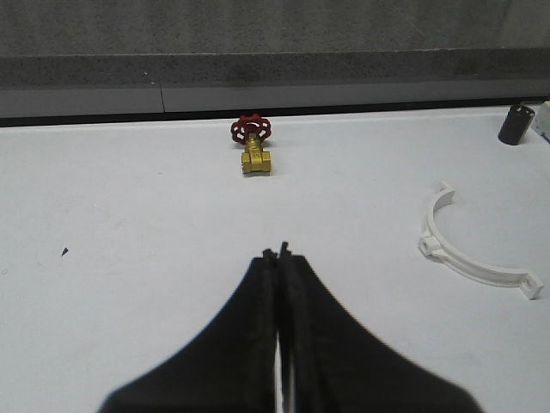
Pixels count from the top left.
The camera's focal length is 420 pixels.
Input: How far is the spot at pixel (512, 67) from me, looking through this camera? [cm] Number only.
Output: 63.3
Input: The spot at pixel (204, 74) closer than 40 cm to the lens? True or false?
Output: False.
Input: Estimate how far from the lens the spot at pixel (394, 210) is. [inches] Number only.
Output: 18.6
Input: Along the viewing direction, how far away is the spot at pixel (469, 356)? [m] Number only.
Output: 0.343
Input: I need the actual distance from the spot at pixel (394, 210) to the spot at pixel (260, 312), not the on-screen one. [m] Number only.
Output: 0.409
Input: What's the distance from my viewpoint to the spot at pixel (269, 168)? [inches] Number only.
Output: 19.9
